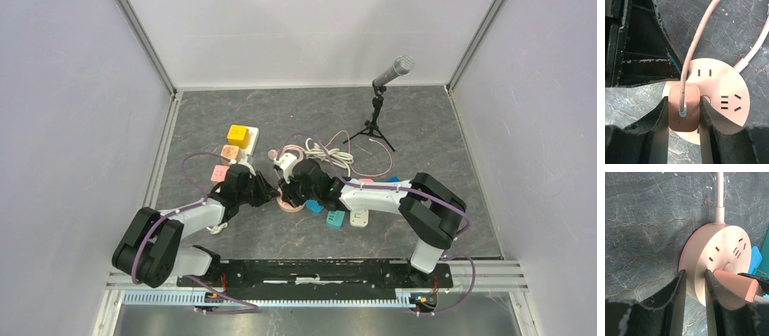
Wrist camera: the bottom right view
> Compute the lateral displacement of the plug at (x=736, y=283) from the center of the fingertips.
Right 3.8cm
